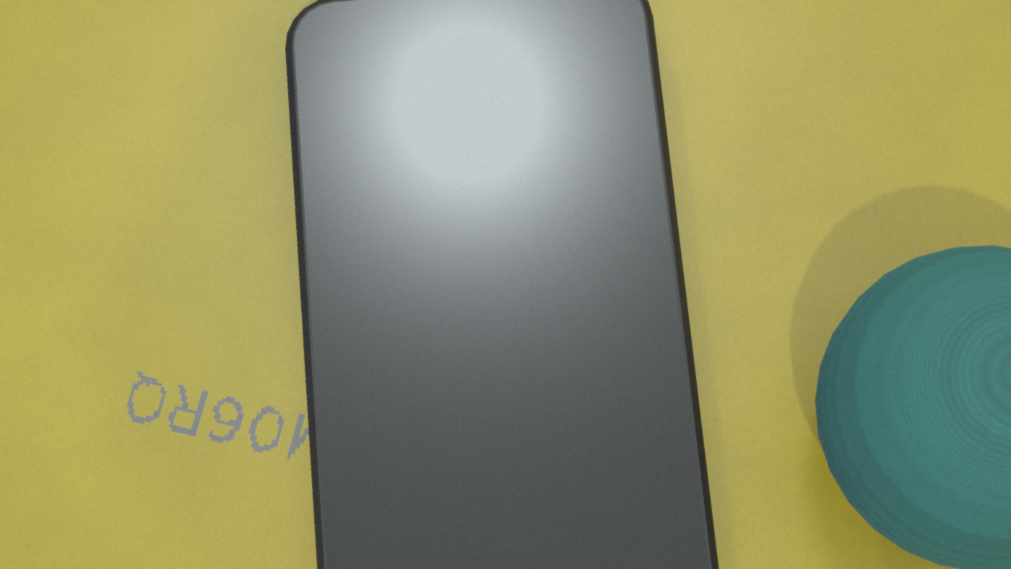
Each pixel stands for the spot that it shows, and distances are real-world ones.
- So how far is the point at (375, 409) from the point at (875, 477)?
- 9.4 cm.
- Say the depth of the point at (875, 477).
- 28.7 cm.
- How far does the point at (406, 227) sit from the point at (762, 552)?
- 9.2 cm.
